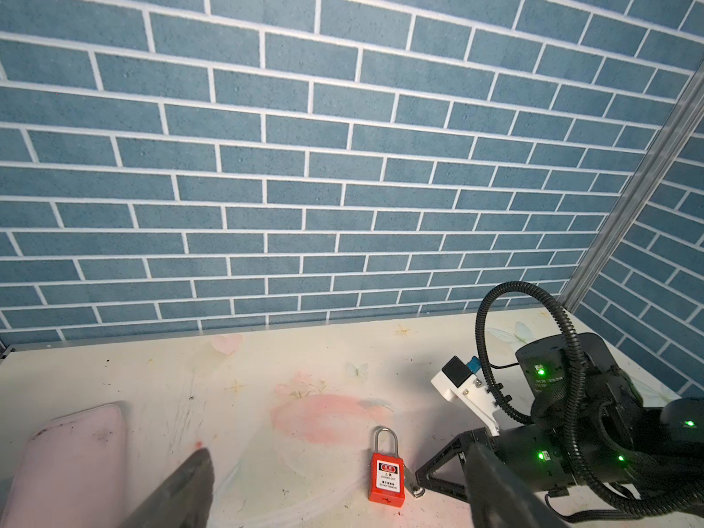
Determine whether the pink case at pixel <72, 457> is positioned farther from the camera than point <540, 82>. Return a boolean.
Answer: false
